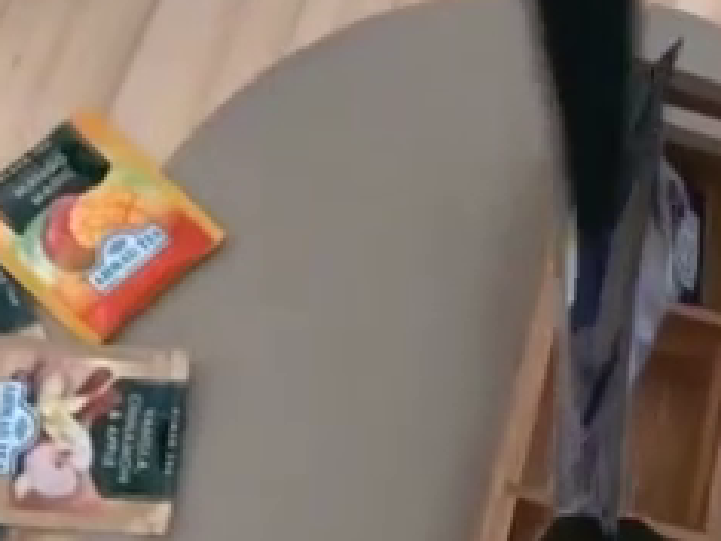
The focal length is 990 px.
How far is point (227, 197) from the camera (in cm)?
38.2
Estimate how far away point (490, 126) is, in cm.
40.9
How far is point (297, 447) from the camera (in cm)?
36.0
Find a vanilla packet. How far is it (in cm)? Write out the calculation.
Location: (71, 408)
Edge pixels: (58, 525), (73, 343)
Span in the image = sqrt((73 - 58)^2 + (525 - 343)^2) = 183 px
Physical span: about 6.5 cm
Distance = focal length * physical span / span in the image = 990 * 6.5 / 183 = 35.2 cm
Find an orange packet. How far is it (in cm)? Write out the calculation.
Location: (80, 218)
Edge pixels: (29, 286), (152, 163)
Span in the image = sqrt((152 - 29)^2 + (286 - 163)^2) = 174 px
Physical span: about 6.4 cm
Distance = focal length * physical span / span in the image = 990 * 6.4 / 174 = 36.4 cm
